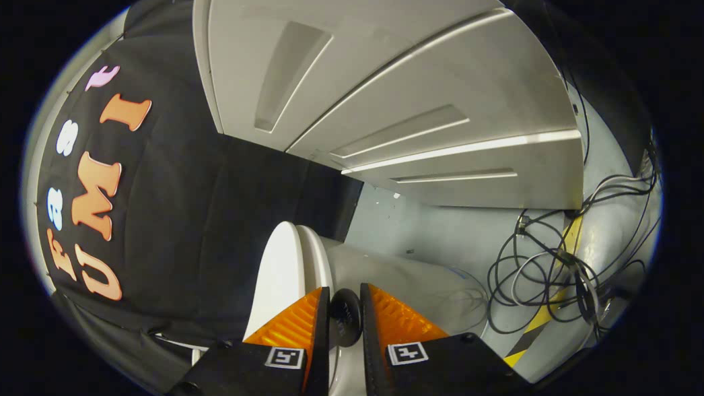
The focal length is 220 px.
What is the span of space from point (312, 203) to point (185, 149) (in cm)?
70.1

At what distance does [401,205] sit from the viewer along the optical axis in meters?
0.772

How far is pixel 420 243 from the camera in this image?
0.658 meters

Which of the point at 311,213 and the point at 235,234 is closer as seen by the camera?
the point at 235,234

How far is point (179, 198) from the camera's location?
2.410ft

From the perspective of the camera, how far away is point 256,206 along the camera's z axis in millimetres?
960

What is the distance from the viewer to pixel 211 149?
2.570 ft

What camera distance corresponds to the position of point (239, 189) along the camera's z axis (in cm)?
89.7

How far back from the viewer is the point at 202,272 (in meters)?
0.843

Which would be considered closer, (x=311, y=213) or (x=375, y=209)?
(x=375, y=209)

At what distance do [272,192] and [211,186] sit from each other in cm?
29.1

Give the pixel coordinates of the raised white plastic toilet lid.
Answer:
(282,274)

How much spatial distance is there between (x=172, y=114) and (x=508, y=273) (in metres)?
1.283

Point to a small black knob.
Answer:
[346,318]

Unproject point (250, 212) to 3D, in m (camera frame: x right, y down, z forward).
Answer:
(-0.472, 0.076, 0.945)

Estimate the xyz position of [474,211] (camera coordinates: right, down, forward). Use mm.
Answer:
(335, 41, 535)

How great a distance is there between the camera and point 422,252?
64.1cm

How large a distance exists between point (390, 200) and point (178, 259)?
3.301 ft
